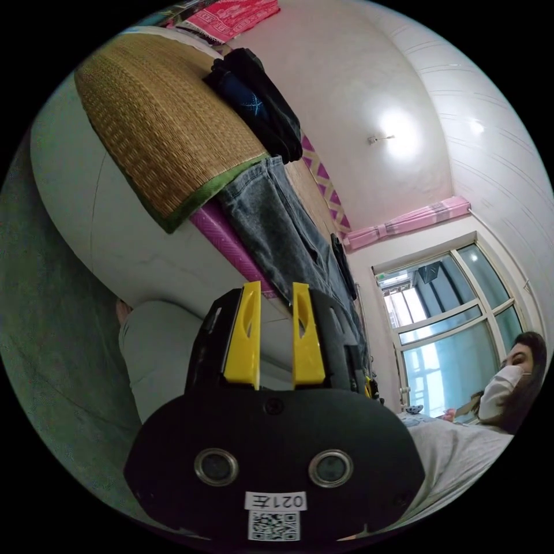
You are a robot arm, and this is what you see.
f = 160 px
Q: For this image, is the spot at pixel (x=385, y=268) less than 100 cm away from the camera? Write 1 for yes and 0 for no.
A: 0
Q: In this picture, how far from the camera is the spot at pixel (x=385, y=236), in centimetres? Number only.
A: 246.2
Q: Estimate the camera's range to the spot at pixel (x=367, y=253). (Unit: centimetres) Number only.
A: 257.9
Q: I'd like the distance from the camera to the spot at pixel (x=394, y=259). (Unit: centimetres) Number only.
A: 223.4
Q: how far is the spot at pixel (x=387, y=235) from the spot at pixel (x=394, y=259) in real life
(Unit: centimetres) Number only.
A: 49.5
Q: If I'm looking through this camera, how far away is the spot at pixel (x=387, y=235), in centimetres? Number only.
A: 242.0
